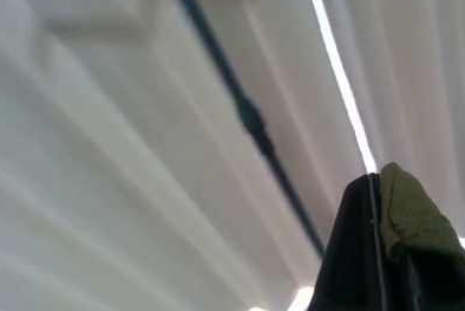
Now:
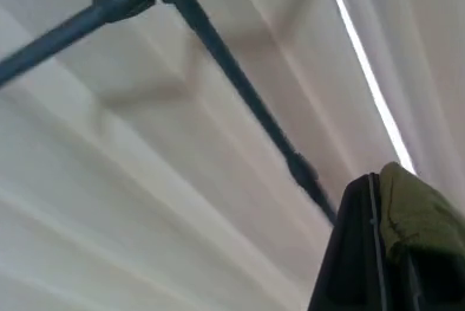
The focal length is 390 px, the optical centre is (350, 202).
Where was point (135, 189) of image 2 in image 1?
[77, 135]
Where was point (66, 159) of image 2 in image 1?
[0, 88]
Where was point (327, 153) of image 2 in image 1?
[284, 122]
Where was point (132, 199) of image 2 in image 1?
[73, 146]
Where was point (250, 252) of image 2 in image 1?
[197, 219]
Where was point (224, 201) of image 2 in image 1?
[173, 158]
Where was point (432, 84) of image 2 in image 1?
[391, 64]
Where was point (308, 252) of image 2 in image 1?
[258, 228]
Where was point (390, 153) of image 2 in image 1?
[346, 126]
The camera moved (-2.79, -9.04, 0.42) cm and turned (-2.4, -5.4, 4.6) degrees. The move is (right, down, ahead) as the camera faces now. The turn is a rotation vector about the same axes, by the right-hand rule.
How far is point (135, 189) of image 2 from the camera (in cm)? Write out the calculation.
In image 1: (77, 135)
Lens distortion: small
Without the rotation = (77, 135) rotated by (2.4, 5.4, -4.6) degrees = (122, 142)
Shift in y = 142 - 189 = -47 px
Pixels from centre = 142 - 202 = -60 px
Depth = (focal length * move down - pixels from centre * move ahead) / shift = (390 * (-9.04) - (-60) * 0.42) / (-47) = (-3525.6 - (-25.2)) / (-47) = -3500.4 / (-47) = 74.5 cm
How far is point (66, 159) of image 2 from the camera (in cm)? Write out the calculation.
In image 1: (0, 88)
Lens distortion: small
Without the rotation = (0, 88) rotated by (2.4, 5.4, -4.6) degrees = (50, 105)
Shift in y = 105 - 159 = -54 px
Pixels from centre = 105 - 202 = -97 px
Depth = (focal length * move down - pixels from centre * move ahead) / shift = (390 * (-9.04) - (-97) * 0.42) / (-54) = (-3525.6 - (-40.74)) / (-54) = -3484.86 / (-54) = 64.5 cm
